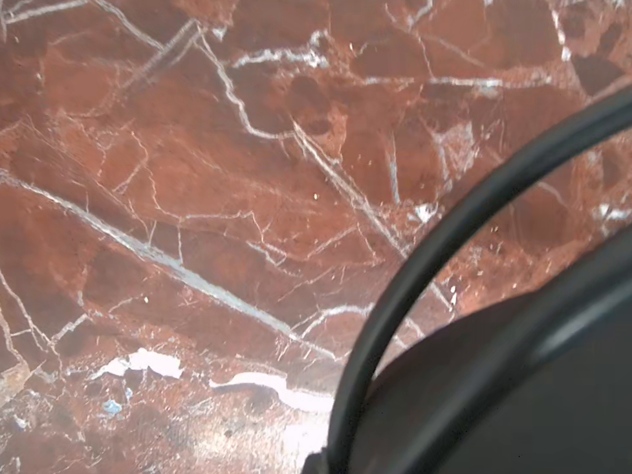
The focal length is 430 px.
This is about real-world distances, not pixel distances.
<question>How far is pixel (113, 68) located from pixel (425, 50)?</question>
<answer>That's roughly 7 inches.</answer>
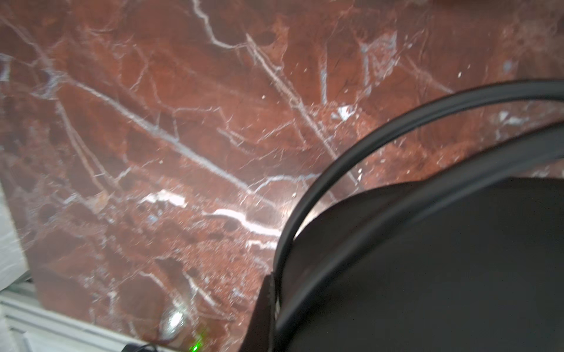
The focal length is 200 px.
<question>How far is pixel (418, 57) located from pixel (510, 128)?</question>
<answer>That's roughly 3 inches.</answer>
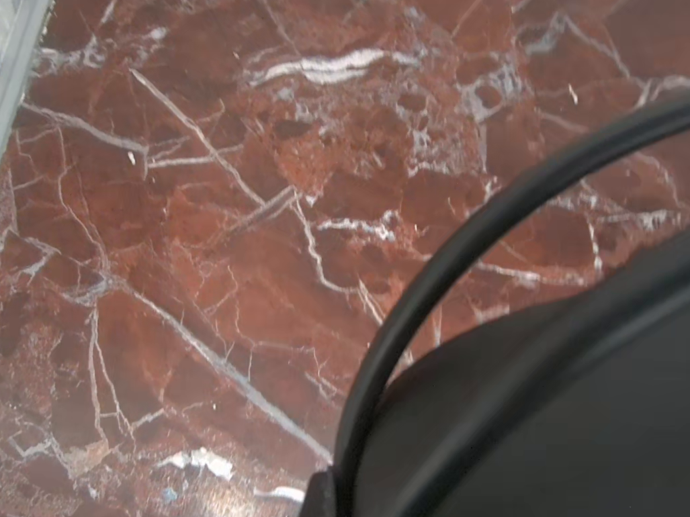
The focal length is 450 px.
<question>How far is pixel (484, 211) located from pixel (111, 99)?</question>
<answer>That's roughly 14 inches.</answer>
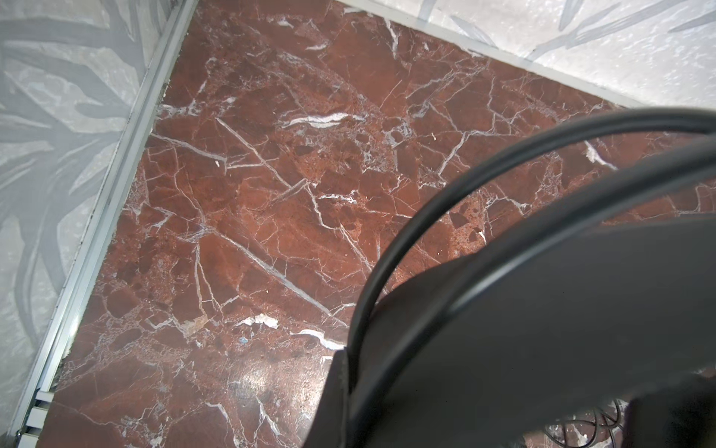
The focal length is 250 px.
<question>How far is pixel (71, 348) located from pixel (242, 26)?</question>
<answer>That's roughly 18 inches.</answer>
